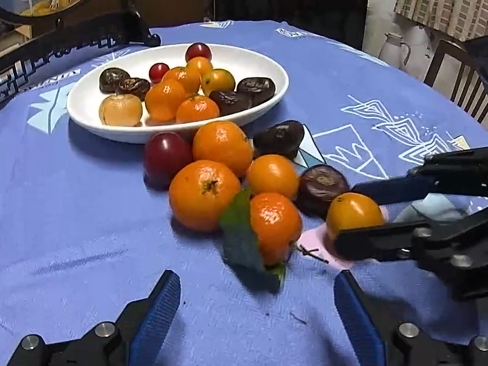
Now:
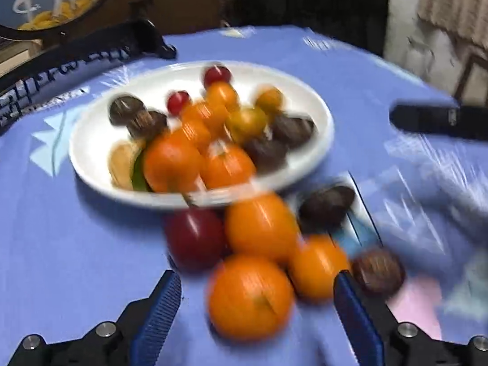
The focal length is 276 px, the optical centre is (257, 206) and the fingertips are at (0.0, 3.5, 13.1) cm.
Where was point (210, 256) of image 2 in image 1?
[177, 165]
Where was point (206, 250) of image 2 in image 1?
[174, 162]
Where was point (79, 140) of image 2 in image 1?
[74, 96]
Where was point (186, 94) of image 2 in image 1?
[166, 66]
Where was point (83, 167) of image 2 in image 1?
[79, 114]
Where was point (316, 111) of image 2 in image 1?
[276, 75]
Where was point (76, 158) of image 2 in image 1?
[73, 109]
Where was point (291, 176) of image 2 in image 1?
[249, 115]
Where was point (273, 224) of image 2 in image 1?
[229, 139]
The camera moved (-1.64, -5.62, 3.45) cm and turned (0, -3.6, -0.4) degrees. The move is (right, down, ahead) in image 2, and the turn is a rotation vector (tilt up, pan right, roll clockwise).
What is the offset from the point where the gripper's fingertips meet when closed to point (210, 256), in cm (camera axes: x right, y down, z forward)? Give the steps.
In image 1: (177, 165)
Lens distortion: small
Corrected for the turn = (177, 165) rotated by (0, 3.6, 0.4) degrees = (196, 165)
Parallax in y = 165 - 256 = -91 px
Pixels from centre = 165 - 206 = -41 px
Depth = (focal length × move down - pixels from centre × move ahead) / parallax = (276 × (-5.62) - (-41) × 3.45) / (-91) = (-1551.12 - (-141.45)) / (-91) = -1409.67 / (-91) = 15.5 cm
Right of the camera = (x - centre x) × depth / focal length = (210 - 257) × 15.5 / 276 = -2.6 cm
Down from the camera = (y - centre y) × depth / focal length = (256 - 206) × 15.5 / 276 = 2.8 cm
From the fingertips = (right, down, depth) - fingertips = (-2.6, 2.8, 15.5) - (0.0, 3.5, 13.1) = (-2.6, -0.7, 2.4) cm
Between the fingers? no
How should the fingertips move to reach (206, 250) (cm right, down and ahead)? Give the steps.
In image 1: (174, 162)
Lens distortion: small
Corrected for the turn = (174, 162) rotated by (0, 3.6, 0.4) degrees = (193, 162)
Parallax in y = 162 - 250 = -88 px
Pixels from centre = 162 - 206 = -44 px
Depth = (focal length × move down - pixels from centre × move ahead) / parallax = (276 × (-5.62) - (-44) × 3.45) / (-88) = (-1551.12 - (-151.8)) / (-88) = -1399.32 / (-88) = 15.9 cm
Right of the camera = (x - centre x) × depth / focal length = (206 - 257) × 15.9 / 276 = -2.9 cm
Down from the camera = (y - centre y) × depth / focal length = (250 - 206) × 15.9 / 276 = 2.5 cm
From the fingertips = (right, down, depth) - fingertips = (-2.9, 2.5, 15.9) - (0.0, 3.5, 13.1) = (-2.9, -1.0, 2.8) cm
Between the fingers? no
